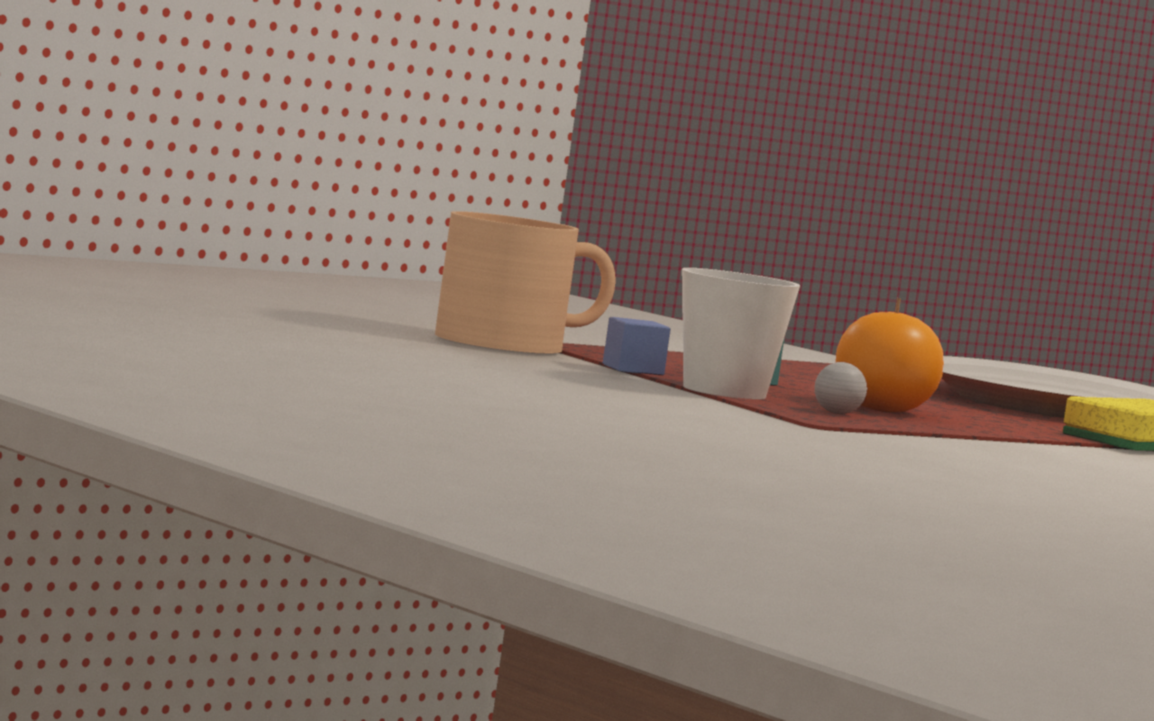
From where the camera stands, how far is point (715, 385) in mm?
2133

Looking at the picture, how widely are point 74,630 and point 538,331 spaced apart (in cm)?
55.2

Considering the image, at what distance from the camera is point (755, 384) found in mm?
2138

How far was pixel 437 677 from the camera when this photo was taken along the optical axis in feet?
9.320

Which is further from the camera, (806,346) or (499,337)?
(806,346)

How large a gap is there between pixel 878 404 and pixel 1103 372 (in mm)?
4970

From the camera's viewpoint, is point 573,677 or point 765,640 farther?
point 573,677

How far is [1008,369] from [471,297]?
0.451 meters

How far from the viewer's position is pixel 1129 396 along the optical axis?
240.1cm

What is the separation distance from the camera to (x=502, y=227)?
2231mm

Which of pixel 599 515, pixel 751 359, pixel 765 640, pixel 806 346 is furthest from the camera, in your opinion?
pixel 806 346

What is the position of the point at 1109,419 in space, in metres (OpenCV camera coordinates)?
(0.357, 0.040, 2.162)

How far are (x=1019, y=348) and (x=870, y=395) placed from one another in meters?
4.807

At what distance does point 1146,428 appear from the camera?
2151 millimetres

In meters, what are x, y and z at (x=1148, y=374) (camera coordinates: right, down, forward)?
(1.258, 0.031, 7.102)

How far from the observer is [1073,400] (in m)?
2.183

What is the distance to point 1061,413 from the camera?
2.294m

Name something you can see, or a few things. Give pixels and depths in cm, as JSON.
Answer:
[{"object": "block", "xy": [636, 346], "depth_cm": 220.2}, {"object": "sponge", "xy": [1112, 421], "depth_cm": 216.1}]
